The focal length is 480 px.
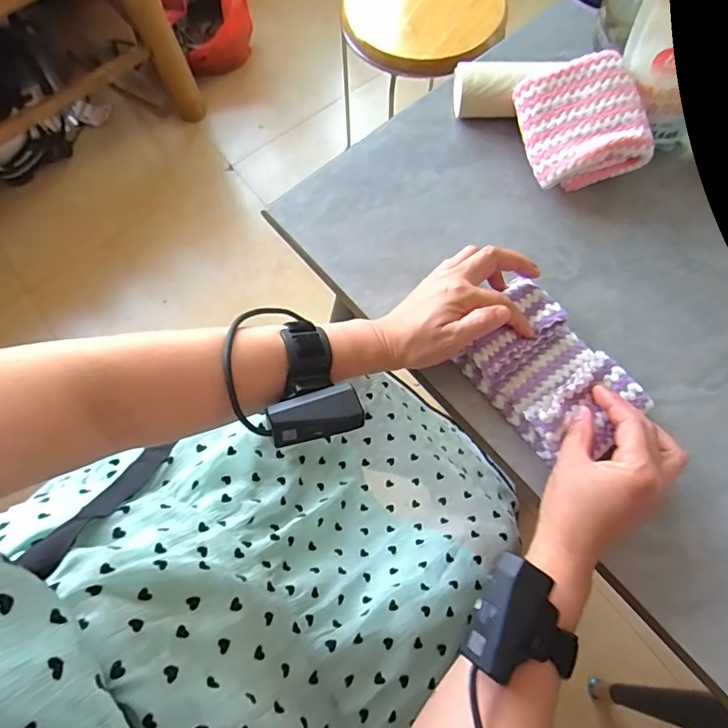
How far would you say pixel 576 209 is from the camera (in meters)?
0.49

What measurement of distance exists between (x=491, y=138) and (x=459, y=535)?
1.447ft

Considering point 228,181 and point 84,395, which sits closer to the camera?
point 84,395

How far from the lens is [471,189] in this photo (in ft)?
1.63

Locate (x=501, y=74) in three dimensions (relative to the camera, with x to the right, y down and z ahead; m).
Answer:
(0.141, -0.296, 0.492)

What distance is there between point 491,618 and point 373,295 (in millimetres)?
284

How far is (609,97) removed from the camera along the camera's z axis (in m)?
0.45

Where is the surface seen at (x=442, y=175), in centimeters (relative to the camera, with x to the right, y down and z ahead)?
(8.2, -19.7, 50.3)

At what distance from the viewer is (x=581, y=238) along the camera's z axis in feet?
1.56

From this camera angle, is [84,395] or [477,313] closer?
[84,395]

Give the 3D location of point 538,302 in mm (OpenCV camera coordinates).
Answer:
(155, -55, 428)

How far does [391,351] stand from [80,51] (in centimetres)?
155.7

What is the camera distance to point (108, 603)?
32.6 centimetres

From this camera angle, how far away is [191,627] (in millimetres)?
347

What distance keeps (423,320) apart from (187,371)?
0.594 feet

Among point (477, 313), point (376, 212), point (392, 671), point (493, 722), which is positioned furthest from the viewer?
point (376, 212)

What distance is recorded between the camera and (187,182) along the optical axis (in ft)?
4.08

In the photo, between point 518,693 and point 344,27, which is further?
point 344,27

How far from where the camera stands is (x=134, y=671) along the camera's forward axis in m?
0.30

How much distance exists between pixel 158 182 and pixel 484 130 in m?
1.02

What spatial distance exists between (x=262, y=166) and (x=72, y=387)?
1119 mm

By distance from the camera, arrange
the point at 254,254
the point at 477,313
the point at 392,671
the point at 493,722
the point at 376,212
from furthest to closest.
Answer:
the point at 254,254 > the point at 376,212 > the point at 392,671 > the point at 477,313 > the point at 493,722

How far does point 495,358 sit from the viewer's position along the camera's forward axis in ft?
1.31
